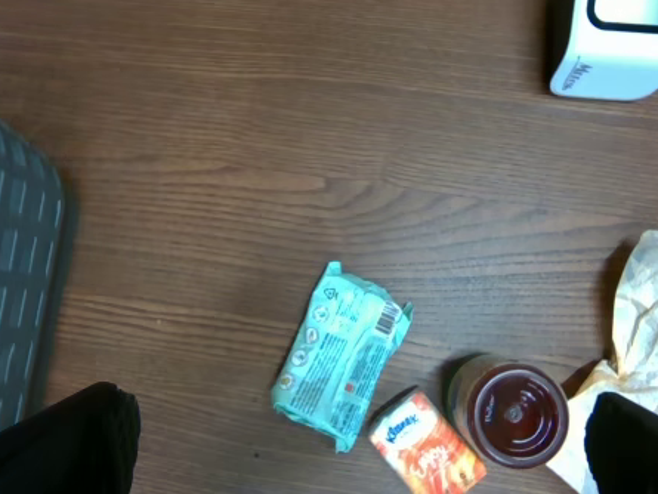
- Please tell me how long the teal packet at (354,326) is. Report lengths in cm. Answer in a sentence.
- The longest measurement of the teal packet at (354,326) is around 11.3 cm.
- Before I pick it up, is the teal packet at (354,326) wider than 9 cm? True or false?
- false
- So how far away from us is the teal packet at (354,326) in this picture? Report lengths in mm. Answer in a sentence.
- In camera coordinates, the teal packet at (354,326) has a depth of 367 mm.
